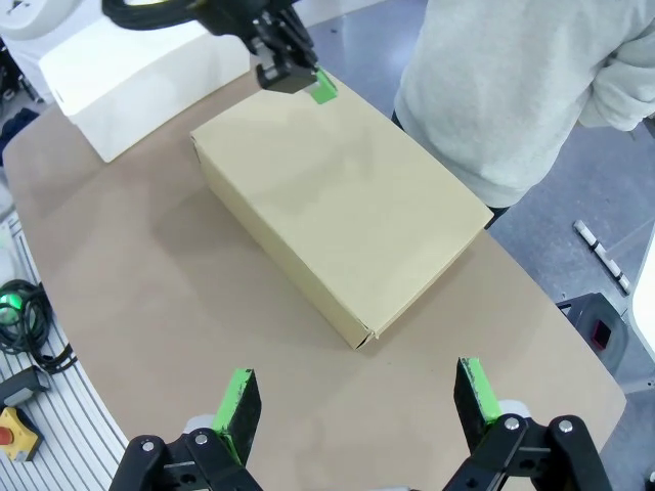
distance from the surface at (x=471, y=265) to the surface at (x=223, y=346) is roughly 370 millimeters
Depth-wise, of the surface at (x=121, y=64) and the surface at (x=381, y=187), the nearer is the surface at (x=381, y=187).
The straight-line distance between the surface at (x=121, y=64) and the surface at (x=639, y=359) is 2348 millimeters.
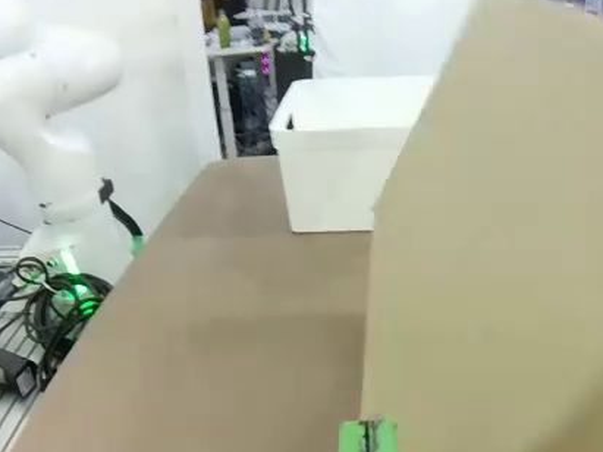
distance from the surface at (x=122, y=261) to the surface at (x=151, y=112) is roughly 1212 millimeters
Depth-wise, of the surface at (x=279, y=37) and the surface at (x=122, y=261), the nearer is the surface at (x=122, y=261).
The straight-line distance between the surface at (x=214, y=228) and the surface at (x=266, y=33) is 2605 millimeters.
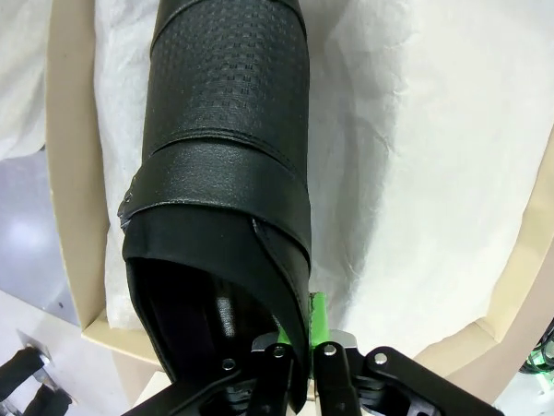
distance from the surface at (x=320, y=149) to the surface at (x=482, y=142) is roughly 108 millimeters
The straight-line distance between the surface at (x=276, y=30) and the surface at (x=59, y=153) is 170 millimeters.
